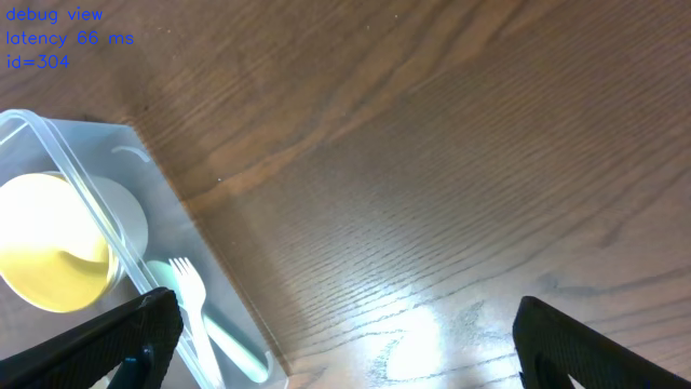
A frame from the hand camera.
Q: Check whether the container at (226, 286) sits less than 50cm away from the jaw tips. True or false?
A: True.
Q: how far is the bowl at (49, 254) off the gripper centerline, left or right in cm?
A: Left 26.7cm.
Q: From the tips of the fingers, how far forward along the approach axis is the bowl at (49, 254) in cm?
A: ~18.8cm.
